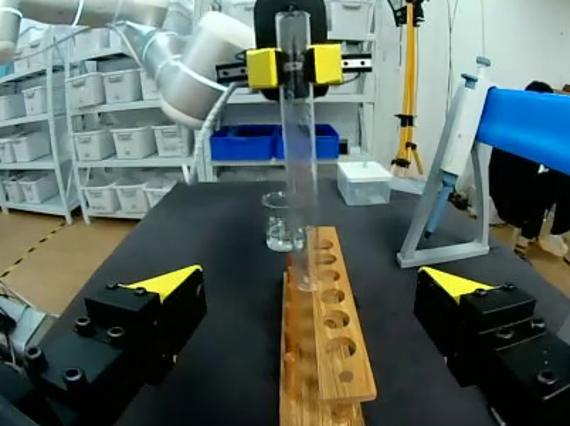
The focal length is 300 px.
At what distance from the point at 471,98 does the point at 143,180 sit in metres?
2.295

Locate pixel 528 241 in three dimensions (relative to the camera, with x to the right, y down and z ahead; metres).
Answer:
(1.766, 0.290, 1.668)

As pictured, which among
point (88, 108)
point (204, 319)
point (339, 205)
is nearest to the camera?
point (204, 319)

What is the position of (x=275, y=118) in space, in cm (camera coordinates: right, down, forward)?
(-8.3, -77.8, 237.8)

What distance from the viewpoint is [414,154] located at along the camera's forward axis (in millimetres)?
2025

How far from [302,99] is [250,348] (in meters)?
0.255

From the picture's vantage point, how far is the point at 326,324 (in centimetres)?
22.3

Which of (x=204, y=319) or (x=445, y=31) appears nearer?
(x=204, y=319)

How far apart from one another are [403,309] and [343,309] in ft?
0.481

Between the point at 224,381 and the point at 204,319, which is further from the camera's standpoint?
the point at 204,319

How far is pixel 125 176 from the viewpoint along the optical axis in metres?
2.251

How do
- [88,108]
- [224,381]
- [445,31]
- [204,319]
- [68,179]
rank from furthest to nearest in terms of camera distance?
1. [68,179]
2. [445,31]
3. [88,108]
4. [204,319]
5. [224,381]

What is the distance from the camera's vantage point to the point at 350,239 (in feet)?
1.663

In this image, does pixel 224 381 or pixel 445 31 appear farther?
pixel 445 31

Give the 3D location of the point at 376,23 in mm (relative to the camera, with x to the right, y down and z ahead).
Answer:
(601, -1262, 1642)

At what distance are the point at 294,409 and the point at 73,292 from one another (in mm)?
1754

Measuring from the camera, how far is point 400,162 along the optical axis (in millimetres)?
1806

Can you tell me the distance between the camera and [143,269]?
432 mm

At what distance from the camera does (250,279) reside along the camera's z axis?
0.418 m

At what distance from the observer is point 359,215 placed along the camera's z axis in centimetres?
59.5

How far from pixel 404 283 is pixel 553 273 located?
5.977 ft

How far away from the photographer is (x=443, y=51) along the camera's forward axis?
2068 mm

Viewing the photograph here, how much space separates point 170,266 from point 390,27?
8.022 ft
